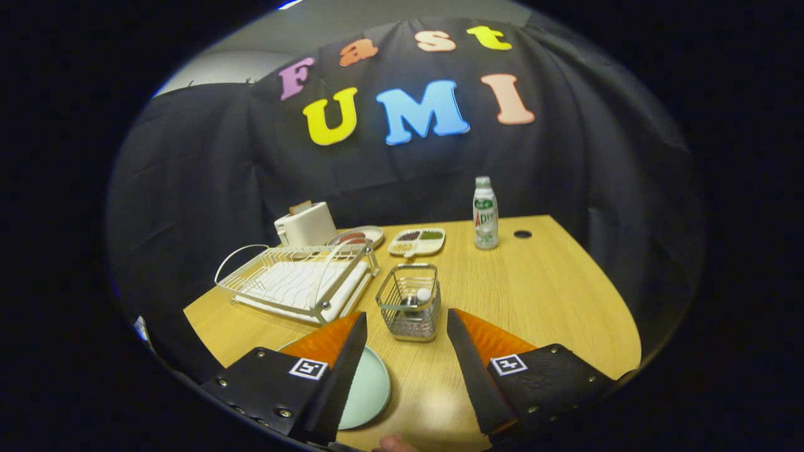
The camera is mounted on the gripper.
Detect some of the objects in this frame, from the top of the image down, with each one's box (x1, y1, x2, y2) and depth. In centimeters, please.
1. blue letter M: [376, 80, 470, 146], 62.1 cm
2. yellow letter U: [302, 87, 357, 146], 76.8 cm
3. white bottle: [473, 176, 499, 249], 43.8 cm
4. white toaster: [274, 202, 337, 247], 65.4 cm
5. white divided plate: [327, 225, 384, 249], 69.5 cm
6. white divided plate: [388, 227, 445, 256], 53.8 cm
7. white dish rack: [215, 242, 379, 325], 40.2 cm

